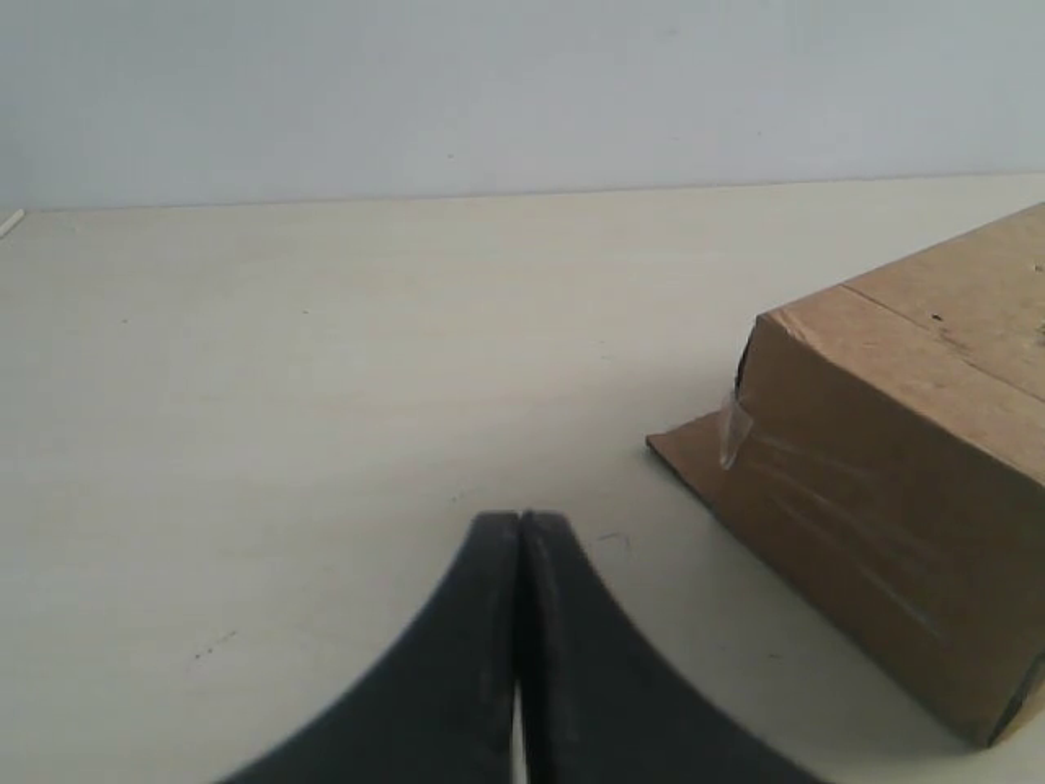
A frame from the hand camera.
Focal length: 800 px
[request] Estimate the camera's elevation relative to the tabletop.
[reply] It's 27.0 cm up.
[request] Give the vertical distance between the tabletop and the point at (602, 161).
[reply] Its height is 2.6 cm.
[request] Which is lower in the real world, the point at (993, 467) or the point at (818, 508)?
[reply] The point at (818, 508) is lower.
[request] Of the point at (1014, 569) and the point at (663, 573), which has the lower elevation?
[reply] The point at (663, 573) is lower.
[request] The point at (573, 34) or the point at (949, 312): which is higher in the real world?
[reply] The point at (573, 34) is higher.
